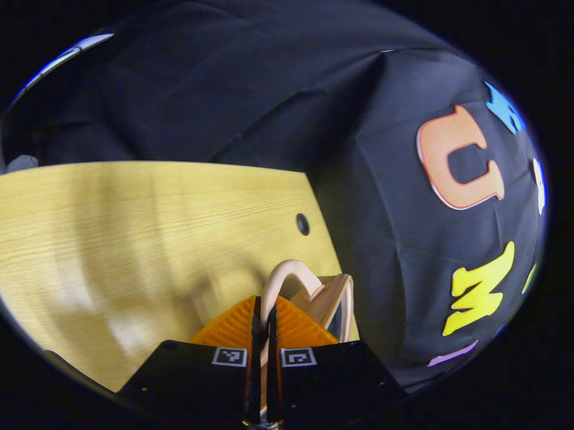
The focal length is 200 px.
- What distance separates point x=388, y=159 from the camera? No need to be exact.
- roughly 397 mm
- What distance separates point x=149, y=308 from the camera? No need to be exact.
- roughly 102 mm
- What distance separates point x=197, y=235 from the camera? No need to be exact.
- roughly 167 mm
- What distance separates point x=274, y=307 from the camera? No need to be exact.
- roughly 117 mm
- What distance separates point x=397, y=178 from the camera? No need to be exact.
- roughly 398 mm
- What distance separates point x=355, y=210 from the camera? No need to be exact.
- roughly 463 mm
